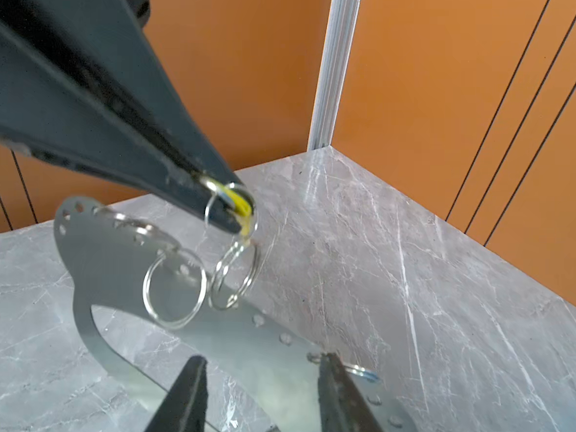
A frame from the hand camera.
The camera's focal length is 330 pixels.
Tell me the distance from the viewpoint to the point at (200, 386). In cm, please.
9 cm
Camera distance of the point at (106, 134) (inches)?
3 in
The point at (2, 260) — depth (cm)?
44 cm
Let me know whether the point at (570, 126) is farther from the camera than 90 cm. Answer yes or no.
No
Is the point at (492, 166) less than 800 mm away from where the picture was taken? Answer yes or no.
Yes
